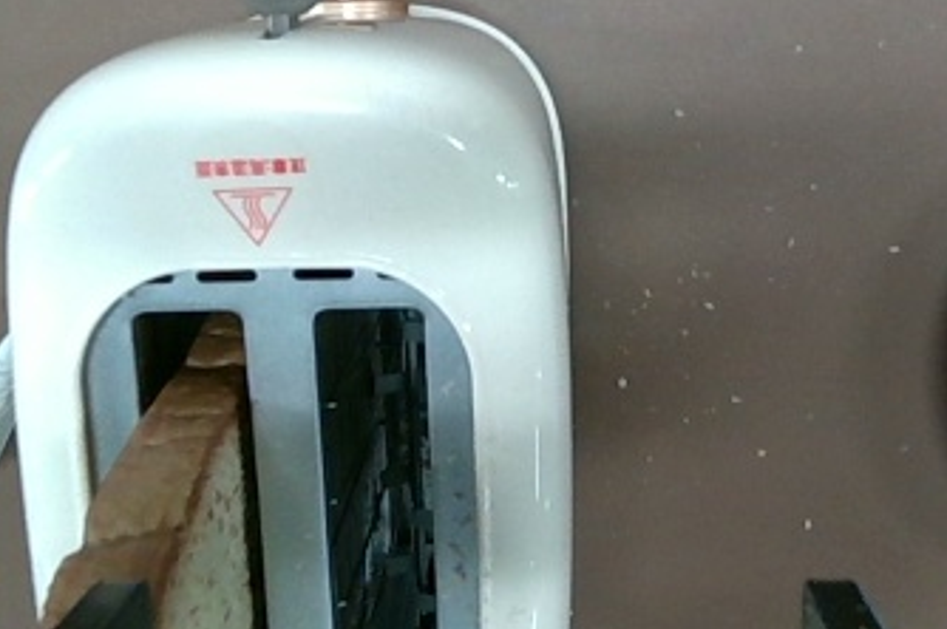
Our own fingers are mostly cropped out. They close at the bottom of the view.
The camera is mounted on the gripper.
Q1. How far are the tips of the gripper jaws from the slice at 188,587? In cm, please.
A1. Approximately 8.1 cm.

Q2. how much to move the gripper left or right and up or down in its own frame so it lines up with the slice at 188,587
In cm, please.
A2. Left 6.1 cm, down 2.1 cm.

